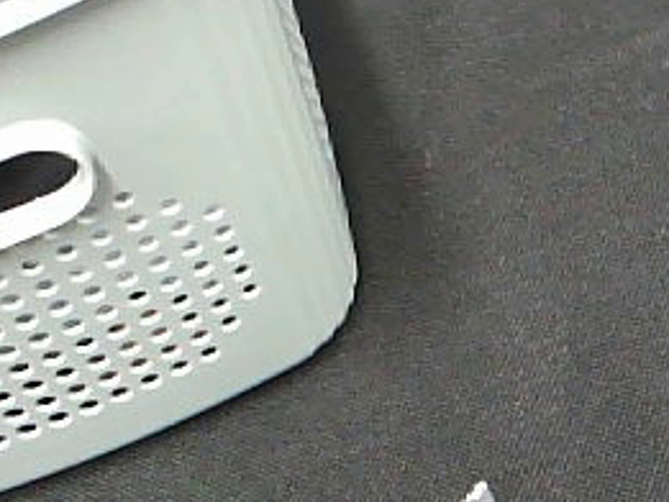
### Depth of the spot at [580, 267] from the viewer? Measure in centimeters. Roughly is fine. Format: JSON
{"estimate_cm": 44}

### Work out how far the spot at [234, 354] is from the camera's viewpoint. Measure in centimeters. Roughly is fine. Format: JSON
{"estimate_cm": 42}

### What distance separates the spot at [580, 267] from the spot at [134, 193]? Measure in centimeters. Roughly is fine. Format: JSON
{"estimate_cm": 17}

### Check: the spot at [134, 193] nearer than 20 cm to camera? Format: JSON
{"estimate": false}

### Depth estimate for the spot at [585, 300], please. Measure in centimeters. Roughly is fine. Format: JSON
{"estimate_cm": 44}

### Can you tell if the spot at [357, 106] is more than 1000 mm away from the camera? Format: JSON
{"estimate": false}

